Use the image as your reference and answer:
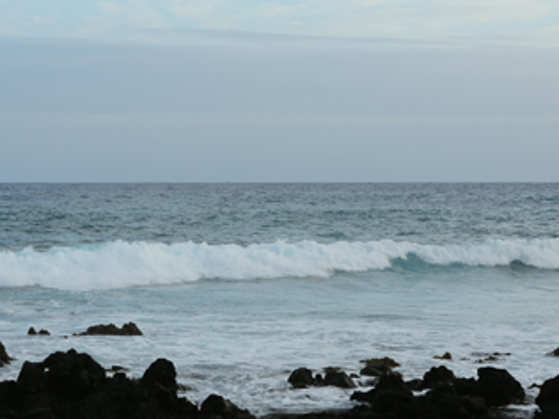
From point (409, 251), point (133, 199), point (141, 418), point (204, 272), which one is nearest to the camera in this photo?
point (141, 418)

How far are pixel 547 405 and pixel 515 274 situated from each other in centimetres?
1938

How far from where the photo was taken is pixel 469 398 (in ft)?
27.3

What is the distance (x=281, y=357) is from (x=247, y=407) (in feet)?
9.44

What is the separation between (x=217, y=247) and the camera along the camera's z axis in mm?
28492

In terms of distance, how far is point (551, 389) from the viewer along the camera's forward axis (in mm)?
9508

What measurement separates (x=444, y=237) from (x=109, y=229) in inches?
608

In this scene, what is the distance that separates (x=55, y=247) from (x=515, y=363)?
21.3 m

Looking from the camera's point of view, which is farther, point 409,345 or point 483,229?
point 483,229

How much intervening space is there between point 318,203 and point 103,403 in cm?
5572

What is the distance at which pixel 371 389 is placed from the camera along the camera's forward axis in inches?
376

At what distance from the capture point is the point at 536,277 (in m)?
27.3

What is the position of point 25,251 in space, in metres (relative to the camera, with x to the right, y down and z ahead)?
(-8.78, 1.45, 27.95)

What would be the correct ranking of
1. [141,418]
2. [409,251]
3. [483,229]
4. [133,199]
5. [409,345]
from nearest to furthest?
[141,418], [409,345], [409,251], [483,229], [133,199]

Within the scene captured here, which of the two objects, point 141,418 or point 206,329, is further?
point 206,329

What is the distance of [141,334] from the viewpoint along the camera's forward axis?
1398 cm

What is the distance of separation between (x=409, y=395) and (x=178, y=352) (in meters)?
4.96

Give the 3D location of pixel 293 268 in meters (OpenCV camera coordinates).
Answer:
(0.44, 1.94, 27.13)

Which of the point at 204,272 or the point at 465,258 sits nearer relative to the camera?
the point at 204,272

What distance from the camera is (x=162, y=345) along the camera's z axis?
13.1 metres

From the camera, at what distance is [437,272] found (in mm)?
28369

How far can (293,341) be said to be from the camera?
13.7 meters

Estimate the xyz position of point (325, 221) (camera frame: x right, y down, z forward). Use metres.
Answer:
(2.50, 0.64, 46.17)
